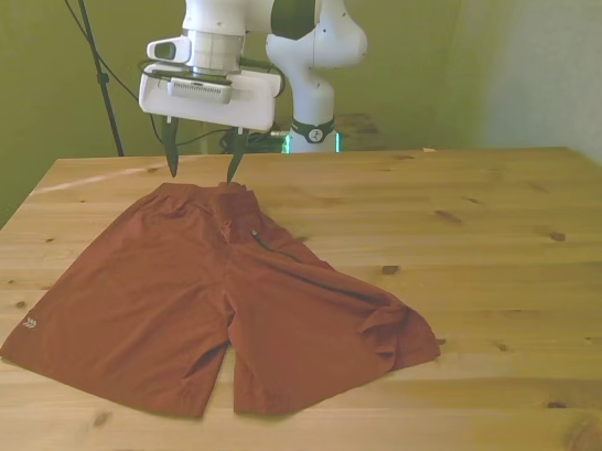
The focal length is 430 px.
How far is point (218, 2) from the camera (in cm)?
54.8
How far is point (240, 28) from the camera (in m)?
0.586
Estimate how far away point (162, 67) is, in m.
0.604
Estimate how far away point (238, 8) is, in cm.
56.5
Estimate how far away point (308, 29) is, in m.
0.623
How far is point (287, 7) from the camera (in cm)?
59.5
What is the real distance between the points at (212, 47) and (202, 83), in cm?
5.3
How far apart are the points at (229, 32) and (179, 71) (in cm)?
8.9
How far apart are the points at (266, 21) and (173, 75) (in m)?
0.154
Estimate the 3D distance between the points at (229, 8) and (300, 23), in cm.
11.0
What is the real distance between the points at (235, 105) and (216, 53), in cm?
7.9
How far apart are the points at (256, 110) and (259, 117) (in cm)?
1.1
